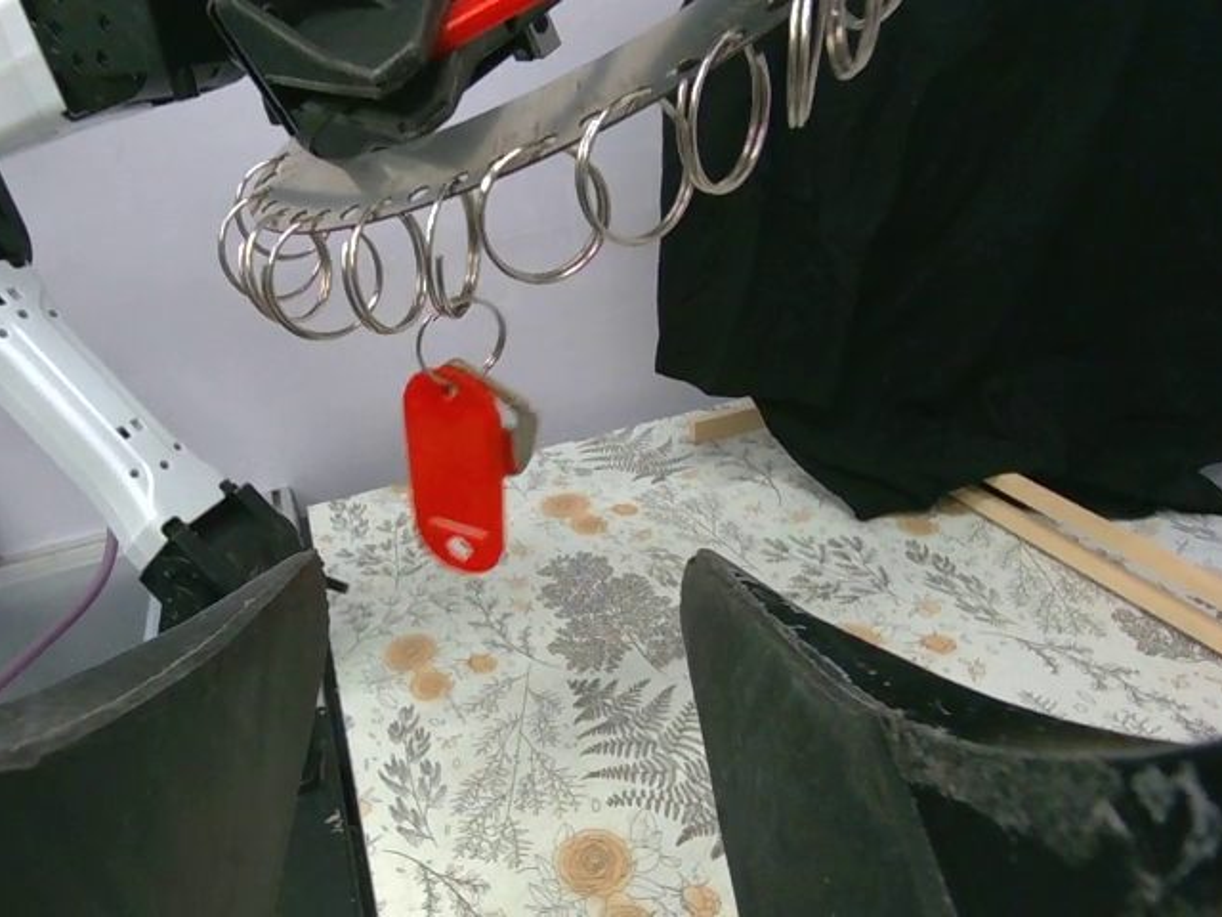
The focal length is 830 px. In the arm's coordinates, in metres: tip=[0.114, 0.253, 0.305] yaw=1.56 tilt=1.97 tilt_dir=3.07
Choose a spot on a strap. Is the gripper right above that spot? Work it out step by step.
Strap: pixel (510, 125)
Going straight down, the gripper lands: below the image
Offset right in the image ~ 0.012 m
Offset up in the image ~ 0.027 m
Image right, in the arm's axes = (cos(yaw), sin(yaw)) = (cos(1.56), sin(1.56)) = (0.011, 1.000)
Image up, in the arm's axes = (-sin(yaw), cos(yaw)) = (-1.000, 0.011)
Move = offset right * image right + offset up * image up = 0.012 * (0.011, 1.000) + 0.027 * (-1.000, 0.011) = (-0.027, 0.012) m
Target = tip + move = (0.114, 0.253) + (-0.027, 0.012) = (0.087, 0.265) m
Length of the move = sqrt((-0.027)**2 + 0.012**2) = 0.030 m
Lined up (within 0.02 m)? 0.030 >= 0.02, so no
